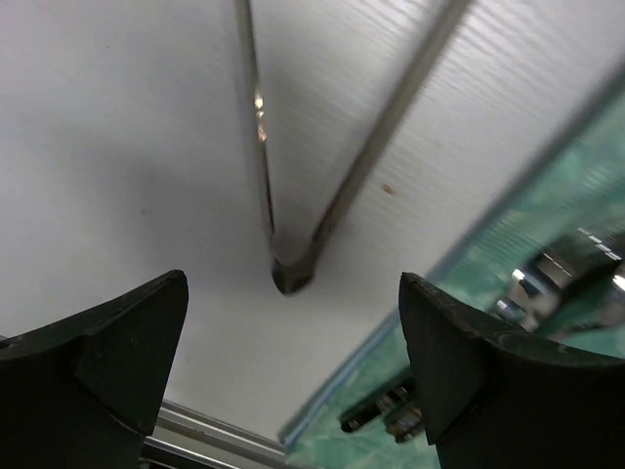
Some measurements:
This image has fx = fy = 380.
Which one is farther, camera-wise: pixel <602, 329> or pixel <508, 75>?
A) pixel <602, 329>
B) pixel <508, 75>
A
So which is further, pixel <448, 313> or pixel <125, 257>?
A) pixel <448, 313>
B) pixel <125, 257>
B
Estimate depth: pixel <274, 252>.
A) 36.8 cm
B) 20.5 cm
B
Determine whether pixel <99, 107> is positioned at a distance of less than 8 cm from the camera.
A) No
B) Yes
A
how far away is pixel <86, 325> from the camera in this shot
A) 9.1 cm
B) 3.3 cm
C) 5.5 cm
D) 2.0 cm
A
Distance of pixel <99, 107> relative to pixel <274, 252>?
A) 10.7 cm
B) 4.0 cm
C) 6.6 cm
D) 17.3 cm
A
